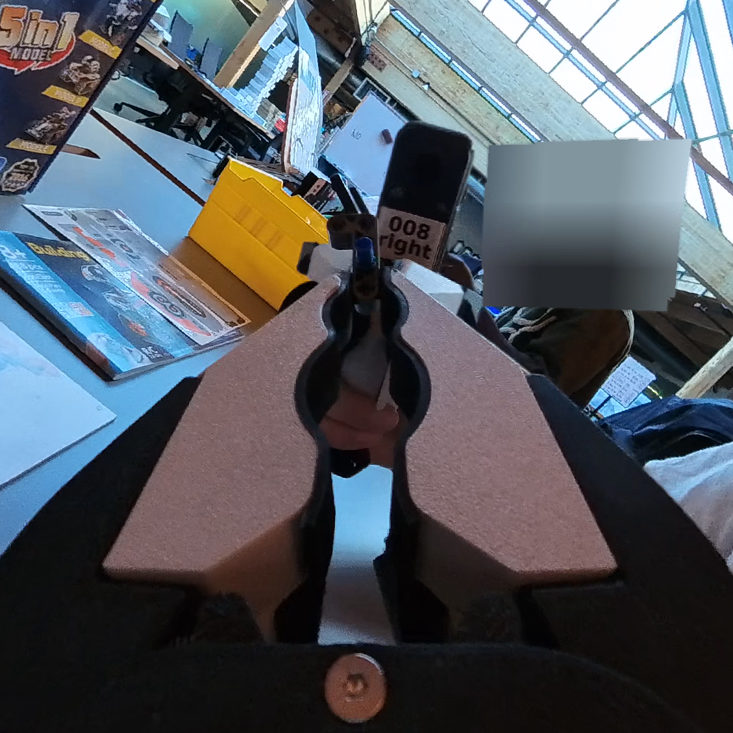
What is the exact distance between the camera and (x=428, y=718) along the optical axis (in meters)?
0.051

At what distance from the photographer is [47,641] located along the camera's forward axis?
0.061 metres

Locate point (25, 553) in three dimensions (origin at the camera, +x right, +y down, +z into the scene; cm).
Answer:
(-4.3, 2.3, 6.9)

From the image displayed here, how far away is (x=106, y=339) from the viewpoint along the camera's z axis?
0.310 metres

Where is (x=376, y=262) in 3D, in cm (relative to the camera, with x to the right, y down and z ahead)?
(0.3, -3.1, 14.6)

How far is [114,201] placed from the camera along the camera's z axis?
1.693 ft

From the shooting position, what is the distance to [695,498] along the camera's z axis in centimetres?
36.7

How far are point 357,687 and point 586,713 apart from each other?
22 mm

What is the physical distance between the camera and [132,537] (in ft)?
0.232

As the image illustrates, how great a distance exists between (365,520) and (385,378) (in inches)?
6.96

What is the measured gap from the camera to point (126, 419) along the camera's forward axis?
27.9 centimetres

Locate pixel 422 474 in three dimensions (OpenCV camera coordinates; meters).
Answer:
(0.008, 0.015, 0.078)

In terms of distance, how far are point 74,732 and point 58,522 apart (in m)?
0.029

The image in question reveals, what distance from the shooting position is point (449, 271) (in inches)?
21.59

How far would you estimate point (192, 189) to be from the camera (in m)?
0.825
